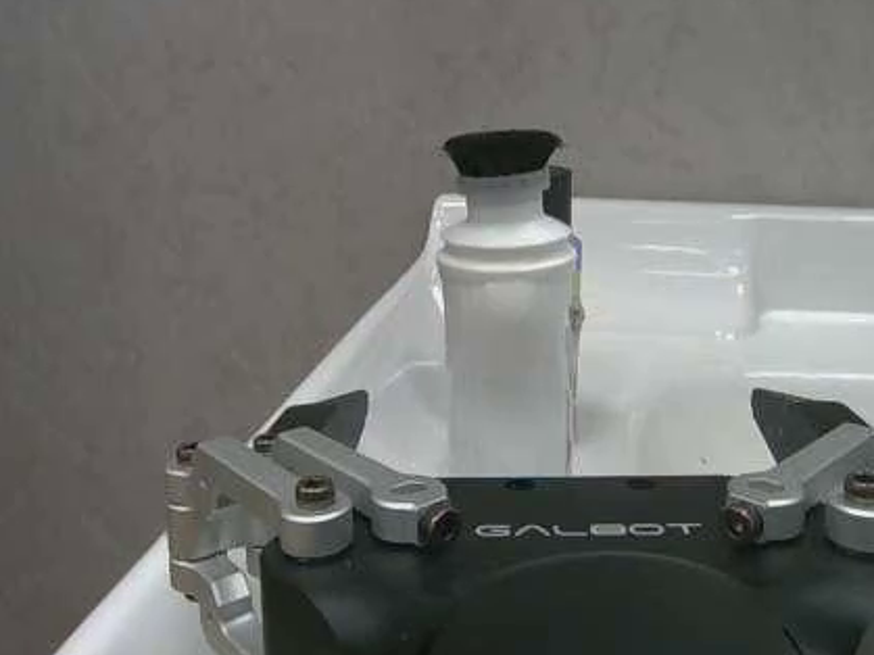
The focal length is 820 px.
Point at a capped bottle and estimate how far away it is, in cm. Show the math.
Position in the image: (510, 311)
Opposite edges: (441, 302), (580, 302)
Size in pixels = 580 - 441 = 139 px
Real size ≈ 4.0 cm
Depth = focal length × real size / size in pixels = 820 × 4.0 / 139 = 23.6 cm
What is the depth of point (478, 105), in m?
0.570
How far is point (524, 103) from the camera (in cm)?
56.6
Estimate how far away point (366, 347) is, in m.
0.355
